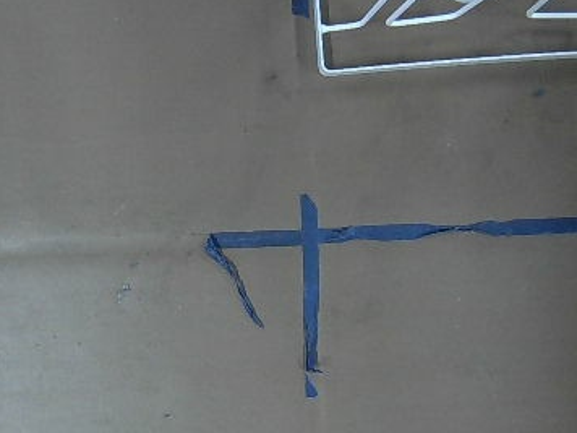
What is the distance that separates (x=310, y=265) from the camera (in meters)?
0.475

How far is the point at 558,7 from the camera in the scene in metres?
0.480

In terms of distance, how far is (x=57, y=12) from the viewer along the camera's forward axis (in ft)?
1.499

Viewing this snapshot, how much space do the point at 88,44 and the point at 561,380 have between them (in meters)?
0.364

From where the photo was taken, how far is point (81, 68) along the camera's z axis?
1.506ft

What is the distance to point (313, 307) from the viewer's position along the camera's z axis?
0.476 m

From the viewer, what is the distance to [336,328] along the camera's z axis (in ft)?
1.567

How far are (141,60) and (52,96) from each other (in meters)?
0.059

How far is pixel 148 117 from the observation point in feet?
1.521

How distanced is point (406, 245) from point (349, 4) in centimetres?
15.2

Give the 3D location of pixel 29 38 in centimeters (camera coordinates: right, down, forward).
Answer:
(-15.8, -10.9, 45.6)

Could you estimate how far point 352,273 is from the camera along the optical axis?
47.7 cm

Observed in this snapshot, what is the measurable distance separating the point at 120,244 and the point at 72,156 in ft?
0.203

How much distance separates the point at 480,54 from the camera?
47.8 centimetres

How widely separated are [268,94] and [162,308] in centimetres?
14.9

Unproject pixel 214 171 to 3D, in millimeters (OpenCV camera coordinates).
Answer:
(-46, -28, 468)

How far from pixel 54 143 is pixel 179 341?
0.146m

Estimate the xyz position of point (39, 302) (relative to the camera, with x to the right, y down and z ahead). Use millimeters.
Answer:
(-156, 54, 462)
